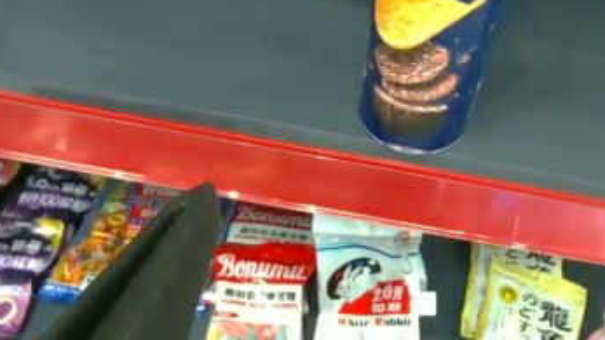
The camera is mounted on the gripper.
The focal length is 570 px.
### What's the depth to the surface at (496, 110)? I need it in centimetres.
roughly 36 cm

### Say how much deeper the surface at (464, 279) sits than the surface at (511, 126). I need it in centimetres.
roughly 39 cm

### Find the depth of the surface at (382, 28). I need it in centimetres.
roughly 28 cm

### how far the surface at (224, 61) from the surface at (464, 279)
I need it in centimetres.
roughly 49 cm

